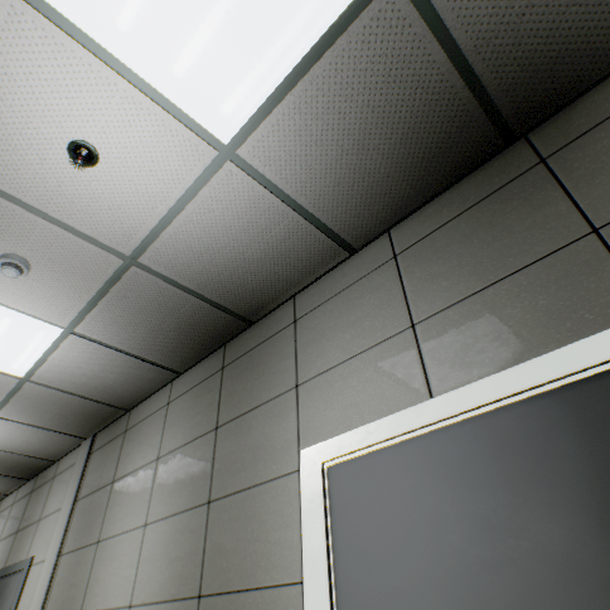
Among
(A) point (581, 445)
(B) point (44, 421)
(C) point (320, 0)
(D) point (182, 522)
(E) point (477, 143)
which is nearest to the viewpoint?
(A) point (581, 445)

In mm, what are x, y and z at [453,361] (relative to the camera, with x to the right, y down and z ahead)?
(635, 242, 1738)

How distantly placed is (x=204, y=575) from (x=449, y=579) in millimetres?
1510

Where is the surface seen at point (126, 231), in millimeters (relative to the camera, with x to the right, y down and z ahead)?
(-1037, -427, 2334)

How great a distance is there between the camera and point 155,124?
6.12ft

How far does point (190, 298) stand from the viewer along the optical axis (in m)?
2.81

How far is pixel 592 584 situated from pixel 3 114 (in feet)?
9.11

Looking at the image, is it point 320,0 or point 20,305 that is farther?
point 20,305

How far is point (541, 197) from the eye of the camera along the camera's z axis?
5.86ft

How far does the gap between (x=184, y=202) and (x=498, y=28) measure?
164 cm

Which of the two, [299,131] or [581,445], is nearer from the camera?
[581,445]

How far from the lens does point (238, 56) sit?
1665 millimetres

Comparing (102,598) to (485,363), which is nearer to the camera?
(485,363)

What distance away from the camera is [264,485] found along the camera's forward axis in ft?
7.33

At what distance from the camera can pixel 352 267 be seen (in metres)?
2.53

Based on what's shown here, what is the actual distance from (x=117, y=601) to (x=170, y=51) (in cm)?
339

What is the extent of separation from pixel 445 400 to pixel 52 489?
17.1 feet

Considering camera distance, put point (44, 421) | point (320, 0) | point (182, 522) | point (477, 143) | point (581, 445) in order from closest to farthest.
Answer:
1. point (581, 445)
2. point (320, 0)
3. point (477, 143)
4. point (182, 522)
5. point (44, 421)

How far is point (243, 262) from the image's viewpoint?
2.57 meters

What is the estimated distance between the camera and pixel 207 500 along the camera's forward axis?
2.54 metres

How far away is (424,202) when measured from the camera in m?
2.26

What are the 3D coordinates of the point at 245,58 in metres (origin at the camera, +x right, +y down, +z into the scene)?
(-0.25, -1.02, 1.67)

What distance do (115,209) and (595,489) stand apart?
95.0 inches
